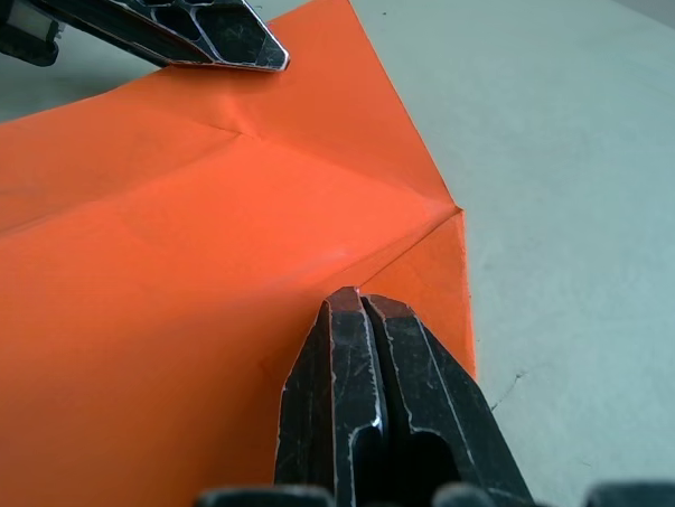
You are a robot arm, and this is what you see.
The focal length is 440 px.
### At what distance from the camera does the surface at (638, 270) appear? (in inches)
About 5.0 inches from the camera.

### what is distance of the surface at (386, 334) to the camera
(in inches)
Maybe 2.9 inches.

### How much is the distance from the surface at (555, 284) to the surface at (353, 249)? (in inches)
approx 2.3 inches

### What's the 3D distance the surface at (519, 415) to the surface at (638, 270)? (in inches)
2.5 inches

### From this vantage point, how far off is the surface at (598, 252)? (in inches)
It's about 5.2 inches away.

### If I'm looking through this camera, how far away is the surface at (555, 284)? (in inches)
The depth is 4.8 inches.

